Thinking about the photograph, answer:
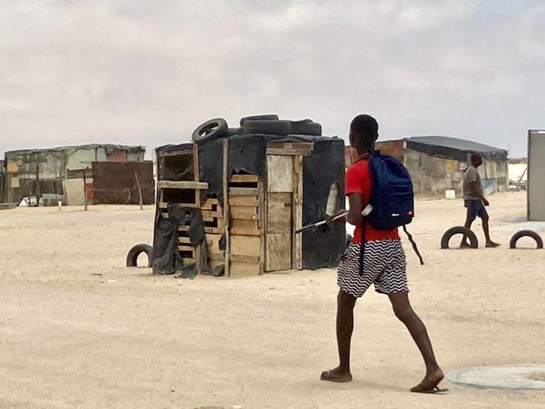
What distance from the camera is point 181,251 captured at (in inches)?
603

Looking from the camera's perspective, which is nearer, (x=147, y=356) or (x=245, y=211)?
(x=147, y=356)

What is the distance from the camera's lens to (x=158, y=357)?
23.8 ft

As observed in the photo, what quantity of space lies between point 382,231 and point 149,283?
26.0 feet

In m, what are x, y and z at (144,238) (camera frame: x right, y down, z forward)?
(-3.10, 0.83, 23.06)

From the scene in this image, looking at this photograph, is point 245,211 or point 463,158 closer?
point 245,211

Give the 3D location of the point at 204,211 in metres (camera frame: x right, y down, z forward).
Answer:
(-1.07, 0.10, 15.01)

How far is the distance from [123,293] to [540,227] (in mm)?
14300

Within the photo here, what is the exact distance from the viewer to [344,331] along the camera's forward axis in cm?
637

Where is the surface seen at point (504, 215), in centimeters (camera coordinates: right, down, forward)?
(715, 34, 2930)

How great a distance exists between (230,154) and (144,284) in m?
2.57

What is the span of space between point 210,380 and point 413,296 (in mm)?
5788

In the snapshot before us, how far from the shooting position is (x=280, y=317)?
386 inches

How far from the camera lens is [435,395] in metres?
5.91

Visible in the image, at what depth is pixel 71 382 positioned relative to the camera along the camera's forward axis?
6.25 m

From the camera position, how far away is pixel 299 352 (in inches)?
304

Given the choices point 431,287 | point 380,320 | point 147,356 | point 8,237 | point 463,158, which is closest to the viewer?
point 147,356

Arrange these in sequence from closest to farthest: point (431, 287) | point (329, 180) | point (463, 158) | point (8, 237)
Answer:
1. point (431, 287)
2. point (329, 180)
3. point (8, 237)
4. point (463, 158)

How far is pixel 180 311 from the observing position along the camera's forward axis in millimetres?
10207

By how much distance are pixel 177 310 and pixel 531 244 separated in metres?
11.3

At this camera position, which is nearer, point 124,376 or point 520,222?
point 124,376

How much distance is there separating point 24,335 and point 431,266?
27.5ft

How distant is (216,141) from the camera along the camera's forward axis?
14817 mm
